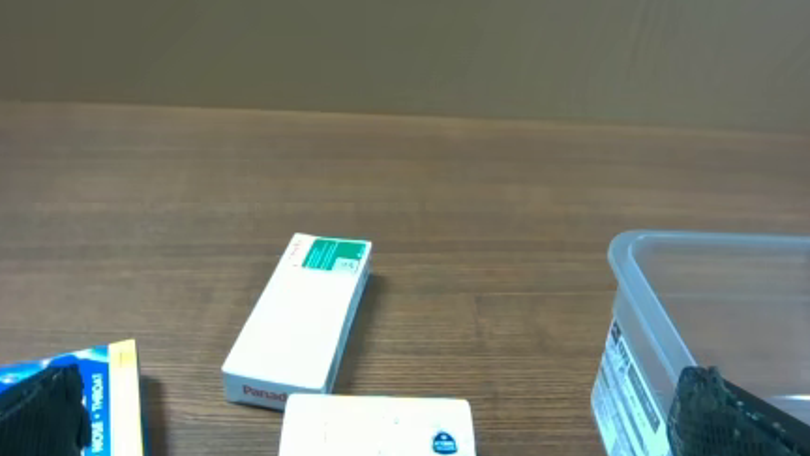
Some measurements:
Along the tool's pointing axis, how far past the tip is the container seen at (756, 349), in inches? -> 6.5 in forward.
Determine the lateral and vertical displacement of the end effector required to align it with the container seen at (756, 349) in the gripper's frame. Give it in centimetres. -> It's 19.0 cm to the right and 13.8 cm down.
